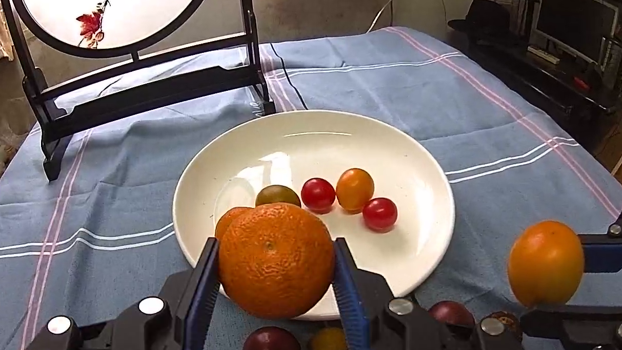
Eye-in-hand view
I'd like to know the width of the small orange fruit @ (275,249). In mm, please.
40

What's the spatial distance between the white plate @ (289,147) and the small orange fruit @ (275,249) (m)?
0.267

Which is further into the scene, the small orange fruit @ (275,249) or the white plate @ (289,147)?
white plate

